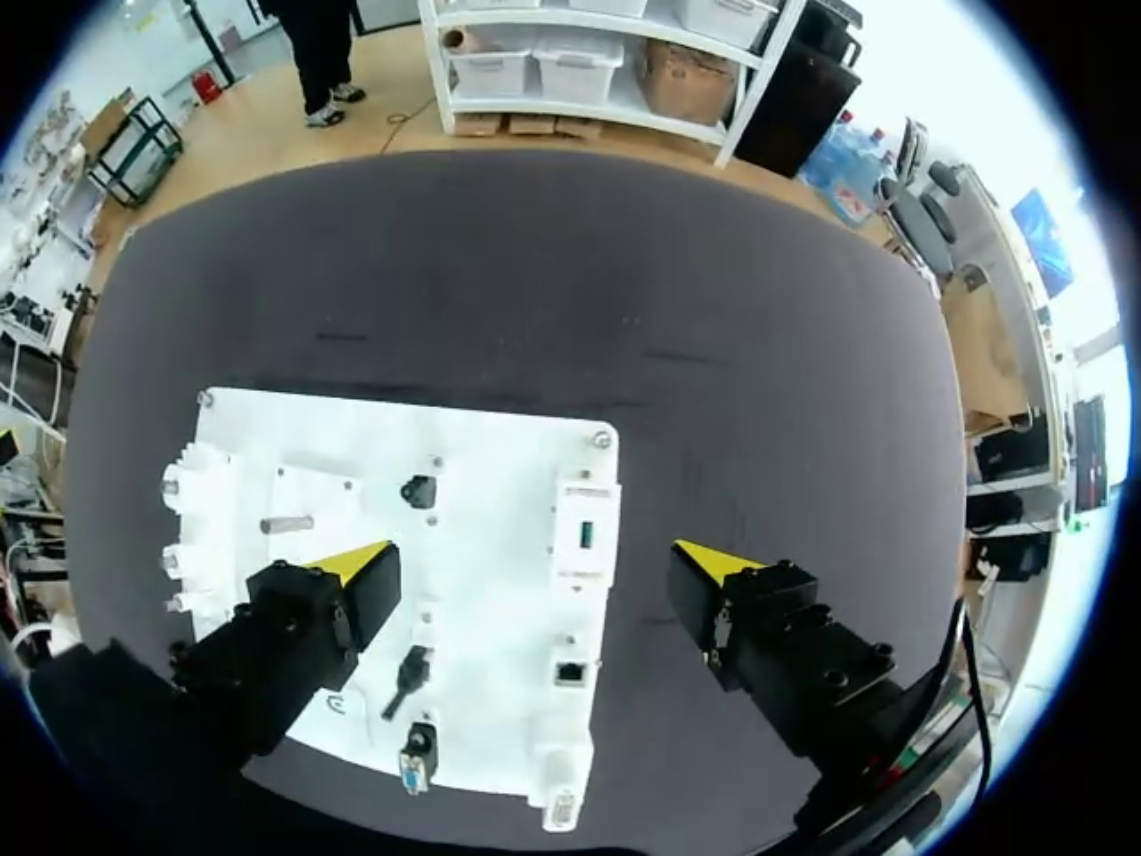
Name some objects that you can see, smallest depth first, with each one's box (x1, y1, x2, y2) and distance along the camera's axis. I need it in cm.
- black connector plug: [382, 646, 431, 720]; 14.0 cm
- white plastic board: [164, 389, 620, 831]; 18.9 cm
- white metal shelf: [451, 66, 727, 146]; 97.0 cm
- brown cardboard box: [556, 116, 603, 141]; 105.8 cm
- brown cardboard box: [455, 114, 503, 137]; 106.8 cm
- brown cardboard box: [508, 114, 556, 136]; 107.4 cm

